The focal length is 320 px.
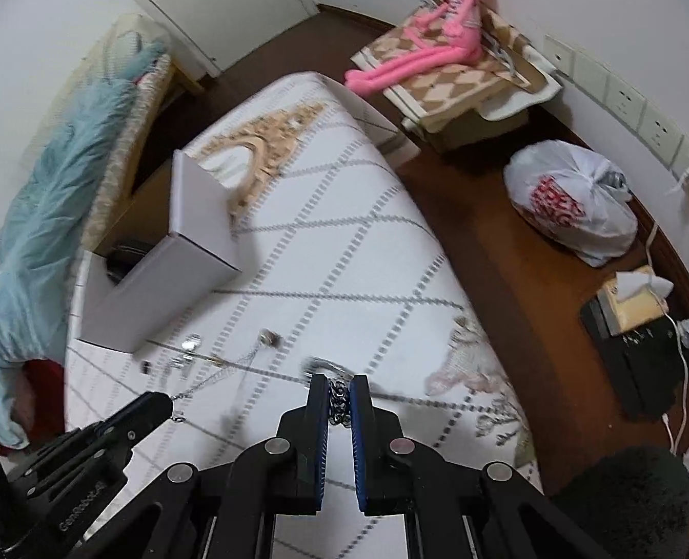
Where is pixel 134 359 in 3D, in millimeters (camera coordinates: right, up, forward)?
(-228, -83, 280)

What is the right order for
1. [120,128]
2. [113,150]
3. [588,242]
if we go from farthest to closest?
[120,128]
[113,150]
[588,242]

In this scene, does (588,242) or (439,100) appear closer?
(588,242)

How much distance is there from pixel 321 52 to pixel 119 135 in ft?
3.61

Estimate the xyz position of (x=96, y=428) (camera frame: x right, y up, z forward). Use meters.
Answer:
(-0.153, -0.089, 0.133)

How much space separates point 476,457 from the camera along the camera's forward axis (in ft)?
0.44

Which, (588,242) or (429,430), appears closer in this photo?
(429,430)

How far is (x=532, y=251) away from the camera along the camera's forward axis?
0.58 meters

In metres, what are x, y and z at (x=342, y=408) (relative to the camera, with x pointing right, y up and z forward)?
(-0.001, -0.054, 0.124)

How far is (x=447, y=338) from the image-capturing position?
167mm

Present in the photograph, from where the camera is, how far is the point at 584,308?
0.47 m

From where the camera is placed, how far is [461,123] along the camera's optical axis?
0.57m

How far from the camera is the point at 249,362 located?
0.706ft

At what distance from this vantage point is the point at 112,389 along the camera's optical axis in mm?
283

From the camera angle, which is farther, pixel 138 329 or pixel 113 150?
pixel 113 150

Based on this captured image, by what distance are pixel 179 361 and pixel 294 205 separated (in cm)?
17.1

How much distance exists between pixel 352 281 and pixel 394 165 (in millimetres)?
370

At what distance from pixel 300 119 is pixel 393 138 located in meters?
0.22

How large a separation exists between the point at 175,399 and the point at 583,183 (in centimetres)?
64.3

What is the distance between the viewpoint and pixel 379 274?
201 millimetres

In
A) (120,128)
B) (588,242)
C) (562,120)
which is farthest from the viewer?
(120,128)

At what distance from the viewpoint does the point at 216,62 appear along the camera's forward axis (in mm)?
1803

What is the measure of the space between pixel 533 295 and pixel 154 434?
2.123 feet
